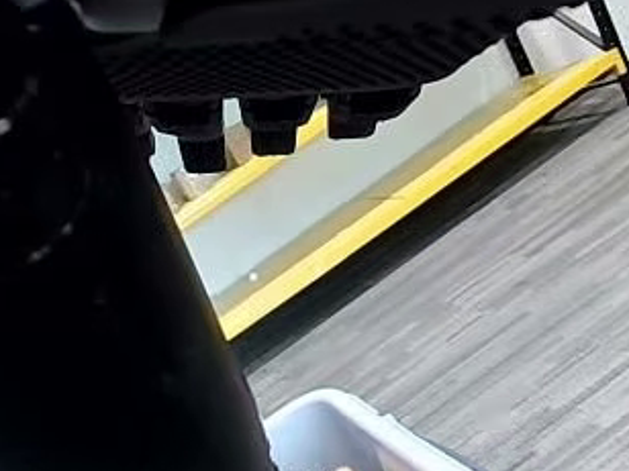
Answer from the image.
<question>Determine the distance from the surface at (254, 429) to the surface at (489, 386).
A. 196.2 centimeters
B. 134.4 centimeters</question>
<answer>B.</answer>
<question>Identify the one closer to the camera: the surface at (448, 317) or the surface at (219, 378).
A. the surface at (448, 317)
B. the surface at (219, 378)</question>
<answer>B.</answer>
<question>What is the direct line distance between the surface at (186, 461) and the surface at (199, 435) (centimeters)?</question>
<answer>0.3 centimeters.</answer>
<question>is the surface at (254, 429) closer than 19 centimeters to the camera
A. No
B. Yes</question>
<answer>B.</answer>
